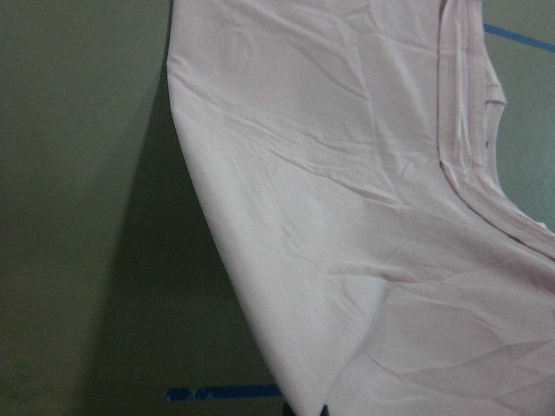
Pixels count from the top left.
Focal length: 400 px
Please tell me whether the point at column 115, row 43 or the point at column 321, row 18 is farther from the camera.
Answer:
the point at column 321, row 18
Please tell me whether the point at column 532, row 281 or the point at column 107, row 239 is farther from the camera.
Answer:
the point at column 532, row 281
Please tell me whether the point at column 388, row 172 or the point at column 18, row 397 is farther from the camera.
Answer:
the point at column 388, row 172
